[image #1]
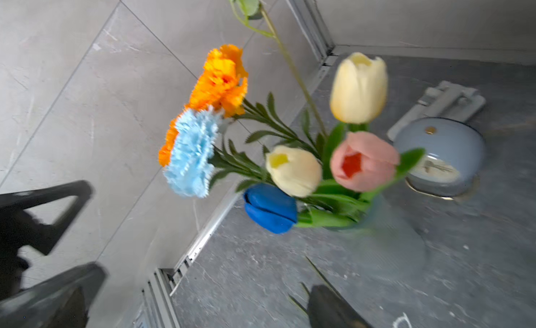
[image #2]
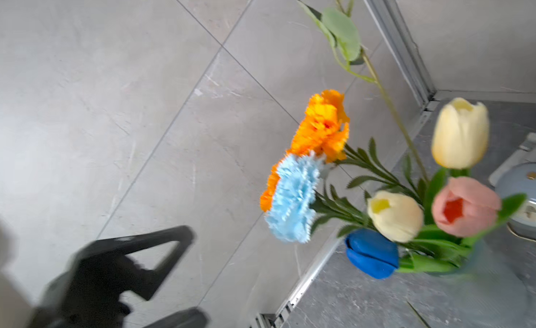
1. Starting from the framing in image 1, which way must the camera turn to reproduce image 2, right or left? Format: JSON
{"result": "left"}
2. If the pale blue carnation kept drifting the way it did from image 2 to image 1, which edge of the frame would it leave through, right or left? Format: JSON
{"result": "left"}
